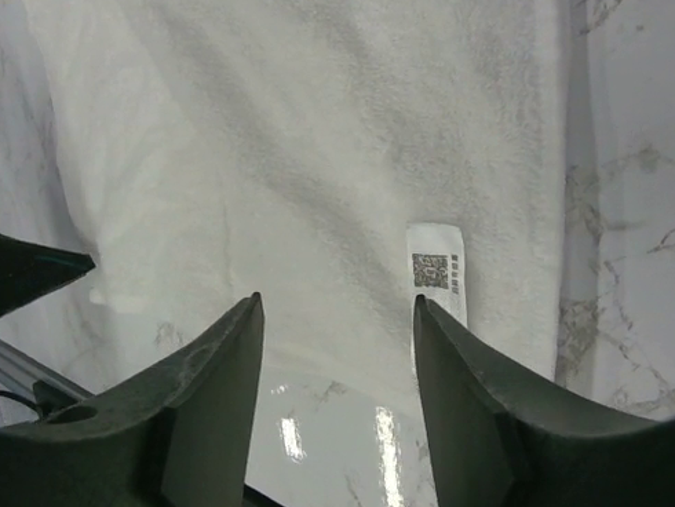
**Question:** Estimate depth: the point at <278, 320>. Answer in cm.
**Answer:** ~32 centimetres

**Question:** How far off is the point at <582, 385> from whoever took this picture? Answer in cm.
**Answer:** ~21 centimetres

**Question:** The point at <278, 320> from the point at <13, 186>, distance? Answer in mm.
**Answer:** ~389 millimetres

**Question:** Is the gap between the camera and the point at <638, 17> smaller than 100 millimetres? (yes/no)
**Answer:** no

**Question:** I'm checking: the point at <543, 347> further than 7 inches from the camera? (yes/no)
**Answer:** yes

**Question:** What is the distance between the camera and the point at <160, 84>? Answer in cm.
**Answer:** ~34 centimetres

